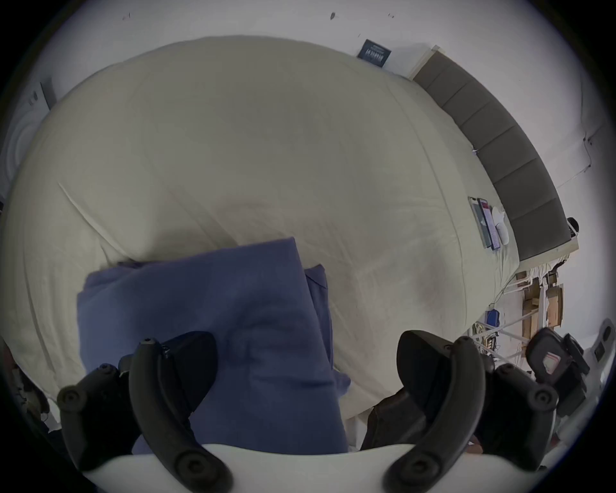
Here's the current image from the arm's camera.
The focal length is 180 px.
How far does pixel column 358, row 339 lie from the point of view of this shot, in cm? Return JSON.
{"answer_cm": 15.3}
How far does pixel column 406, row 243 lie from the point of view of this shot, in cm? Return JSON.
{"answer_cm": 19.8}
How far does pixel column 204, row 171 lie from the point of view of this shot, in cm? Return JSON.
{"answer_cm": 14.9}
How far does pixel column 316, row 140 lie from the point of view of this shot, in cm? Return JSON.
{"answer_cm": 19.9}
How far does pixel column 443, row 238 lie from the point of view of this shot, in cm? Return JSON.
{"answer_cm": 22.7}
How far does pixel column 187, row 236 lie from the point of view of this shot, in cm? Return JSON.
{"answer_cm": 13.1}
